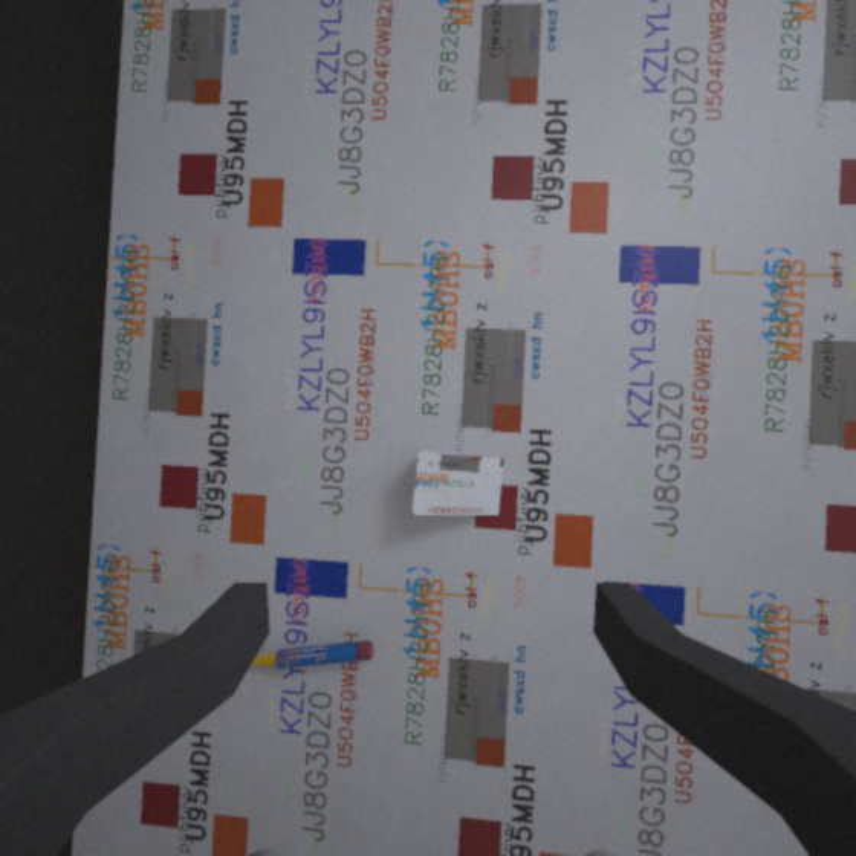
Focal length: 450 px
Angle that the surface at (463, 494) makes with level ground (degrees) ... 30
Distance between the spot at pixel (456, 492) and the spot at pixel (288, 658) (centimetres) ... 16.5
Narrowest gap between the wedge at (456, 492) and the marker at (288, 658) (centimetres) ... 9.9
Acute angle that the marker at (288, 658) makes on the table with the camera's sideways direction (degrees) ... 7
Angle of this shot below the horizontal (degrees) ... 86
